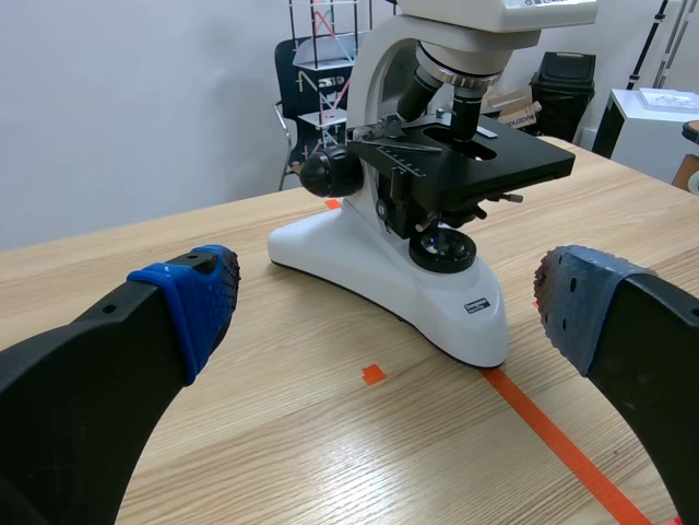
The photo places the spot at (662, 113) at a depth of 5.8 ft.
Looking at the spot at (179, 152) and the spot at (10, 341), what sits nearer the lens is the spot at (10, 341).
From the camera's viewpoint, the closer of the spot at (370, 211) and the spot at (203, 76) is the spot at (370, 211).
